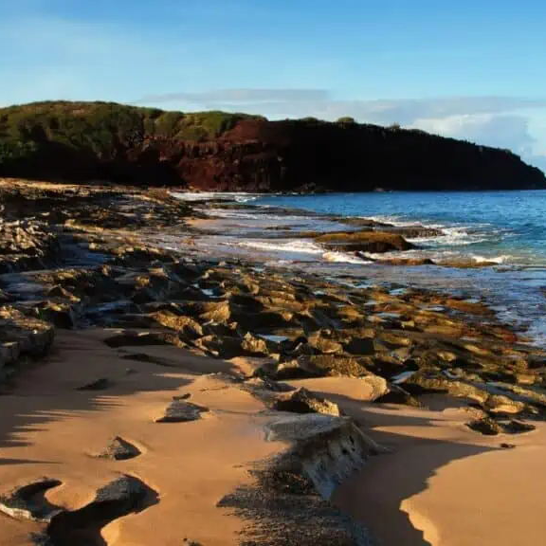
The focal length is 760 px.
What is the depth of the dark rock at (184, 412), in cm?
466.0
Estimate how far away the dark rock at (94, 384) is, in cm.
543.4
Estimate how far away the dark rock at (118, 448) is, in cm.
393.0
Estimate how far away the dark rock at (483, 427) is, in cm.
552.3
